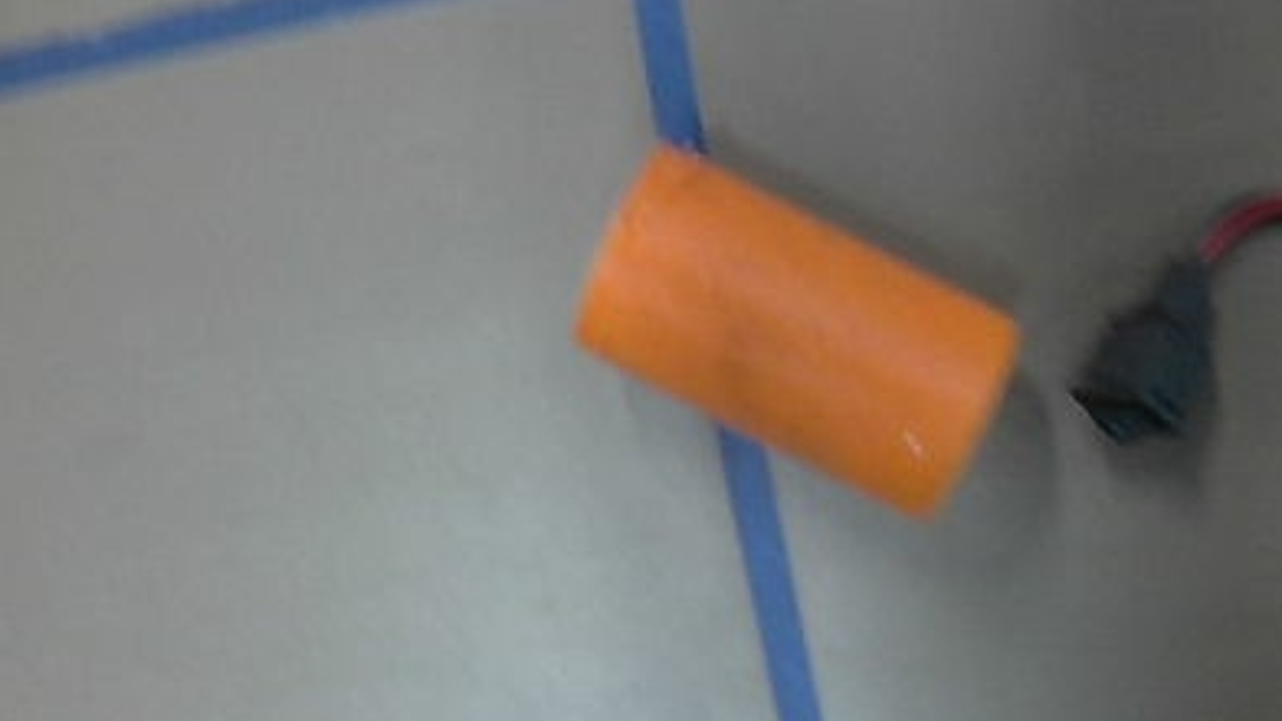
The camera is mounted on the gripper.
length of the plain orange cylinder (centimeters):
8.4
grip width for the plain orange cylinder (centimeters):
4.4
